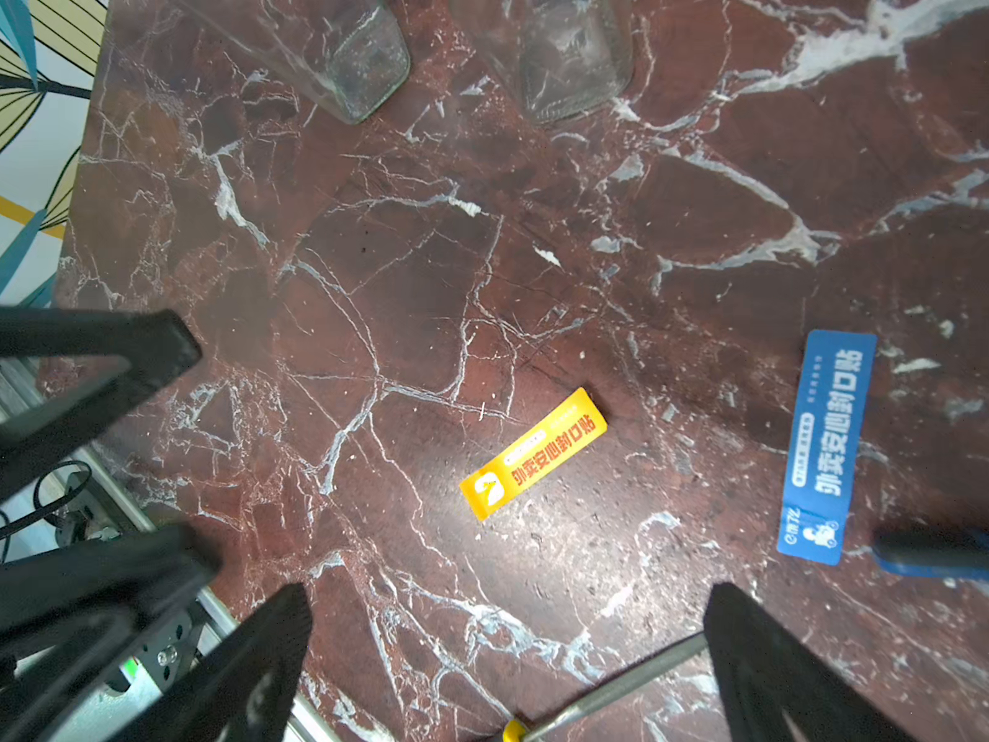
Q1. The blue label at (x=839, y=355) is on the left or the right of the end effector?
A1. right

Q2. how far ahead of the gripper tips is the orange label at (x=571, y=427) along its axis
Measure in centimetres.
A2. ~10.1 centimetres

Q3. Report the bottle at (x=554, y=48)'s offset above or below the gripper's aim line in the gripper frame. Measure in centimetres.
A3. 12.6 centimetres up

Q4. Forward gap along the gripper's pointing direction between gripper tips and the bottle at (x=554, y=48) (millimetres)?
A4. ~180 millimetres

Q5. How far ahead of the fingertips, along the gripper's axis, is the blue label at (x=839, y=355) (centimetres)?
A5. ~7.7 centimetres

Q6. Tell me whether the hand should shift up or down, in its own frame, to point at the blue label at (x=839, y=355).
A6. up

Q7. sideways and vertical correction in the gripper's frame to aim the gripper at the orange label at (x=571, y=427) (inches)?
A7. 1.2 inches to the right and 0.9 inches down

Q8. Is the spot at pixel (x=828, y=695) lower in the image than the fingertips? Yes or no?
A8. yes

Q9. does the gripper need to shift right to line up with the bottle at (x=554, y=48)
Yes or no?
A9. yes

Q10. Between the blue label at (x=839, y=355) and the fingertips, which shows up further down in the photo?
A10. the fingertips

